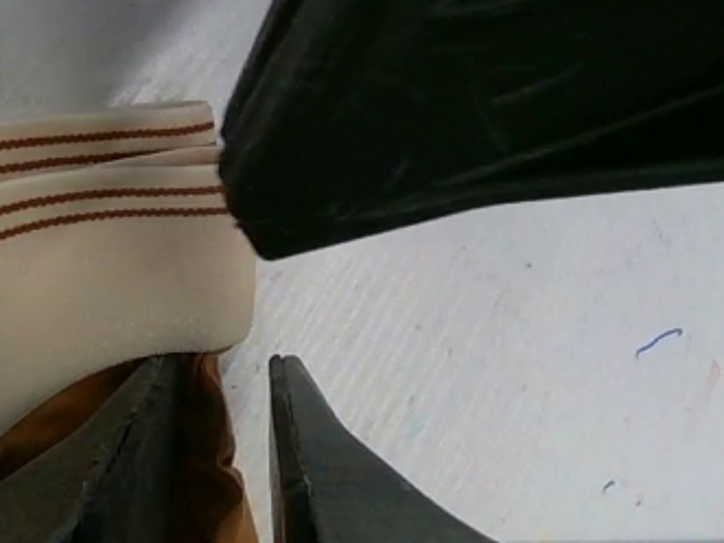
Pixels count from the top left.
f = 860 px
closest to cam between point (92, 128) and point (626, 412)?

point (92, 128)

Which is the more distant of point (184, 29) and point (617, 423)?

point (617, 423)

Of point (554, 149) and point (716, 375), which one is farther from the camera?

point (716, 375)

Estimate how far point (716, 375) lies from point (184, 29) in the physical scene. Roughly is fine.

about 22 centimetres

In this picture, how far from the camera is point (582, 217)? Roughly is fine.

about 23 centimetres

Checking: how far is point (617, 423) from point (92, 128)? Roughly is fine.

about 18 centimetres

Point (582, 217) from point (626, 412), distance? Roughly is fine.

about 6 centimetres

